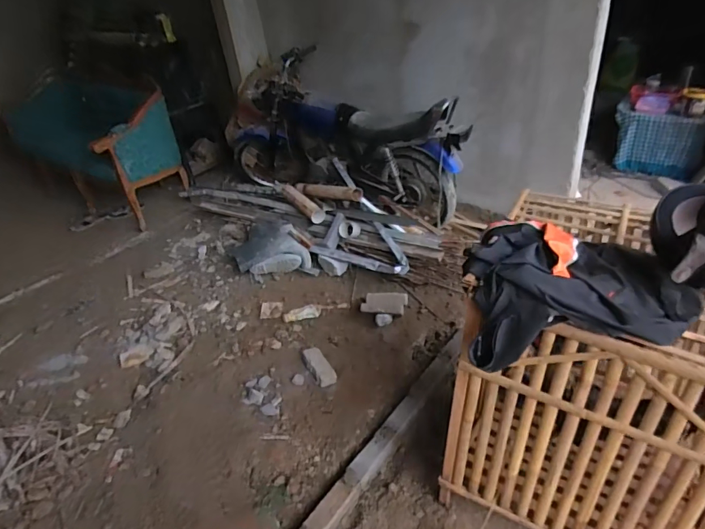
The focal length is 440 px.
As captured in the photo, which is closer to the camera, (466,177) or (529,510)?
(529,510)

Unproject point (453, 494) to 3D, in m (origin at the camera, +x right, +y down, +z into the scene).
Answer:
(0.331, 0.743, 1.399)

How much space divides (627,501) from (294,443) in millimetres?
1078

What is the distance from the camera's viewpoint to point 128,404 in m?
1.858

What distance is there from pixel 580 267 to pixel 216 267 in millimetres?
2015

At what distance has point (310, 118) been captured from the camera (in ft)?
8.686

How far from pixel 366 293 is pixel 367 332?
28.3cm

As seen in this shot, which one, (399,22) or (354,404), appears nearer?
(354,404)

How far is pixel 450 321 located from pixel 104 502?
148.0 cm

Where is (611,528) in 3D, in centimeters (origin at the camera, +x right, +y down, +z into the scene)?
(68.0, 69.0, 109.2)

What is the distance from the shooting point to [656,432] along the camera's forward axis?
36.25 inches

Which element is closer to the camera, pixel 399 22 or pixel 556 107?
pixel 556 107

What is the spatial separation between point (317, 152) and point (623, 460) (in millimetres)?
2357

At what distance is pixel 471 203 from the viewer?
2.717 meters

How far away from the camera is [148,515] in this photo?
1.475 meters

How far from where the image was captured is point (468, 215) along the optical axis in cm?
274.2

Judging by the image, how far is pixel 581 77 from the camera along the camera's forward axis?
2.018 metres

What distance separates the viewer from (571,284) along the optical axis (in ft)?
3.157

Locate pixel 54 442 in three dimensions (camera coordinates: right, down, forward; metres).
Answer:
(-1.064, 0.641, 1.717)

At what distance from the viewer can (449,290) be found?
2.261 meters

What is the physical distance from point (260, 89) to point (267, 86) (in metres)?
0.043

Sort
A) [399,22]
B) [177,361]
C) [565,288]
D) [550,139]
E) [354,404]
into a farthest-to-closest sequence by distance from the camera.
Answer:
[399,22]
[550,139]
[177,361]
[354,404]
[565,288]

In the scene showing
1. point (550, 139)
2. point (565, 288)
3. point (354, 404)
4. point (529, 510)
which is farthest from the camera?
point (550, 139)
